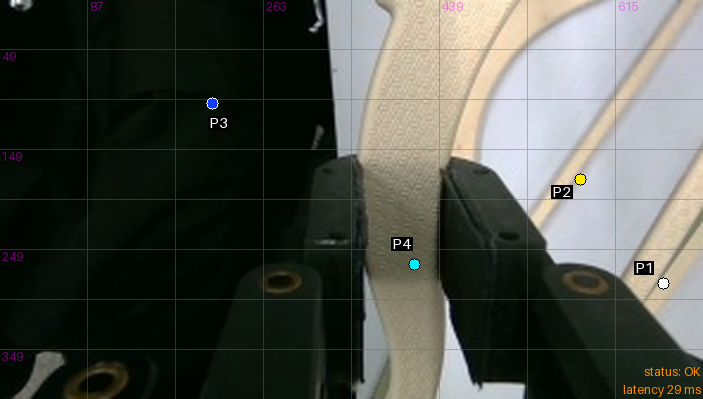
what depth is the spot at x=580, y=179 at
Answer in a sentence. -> The spot at x=580, y=179 has a depth from the camera of 8.8 inches.
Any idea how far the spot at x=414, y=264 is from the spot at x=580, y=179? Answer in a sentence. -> Measured in 3D, the distance from the spot at x=414, y=264 to the spot at x=580, y=179 is 6.3 inches.
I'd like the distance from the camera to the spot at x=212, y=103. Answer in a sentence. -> The spot at x=212, y=103 has a depth from the camera of 11.0 inches.
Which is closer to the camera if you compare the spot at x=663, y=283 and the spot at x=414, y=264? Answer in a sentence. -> In this photo, of the spot at x=663, y=283 and the spot at x=414, y=264, the one closer to the camera is the spot at x=414, y=264.
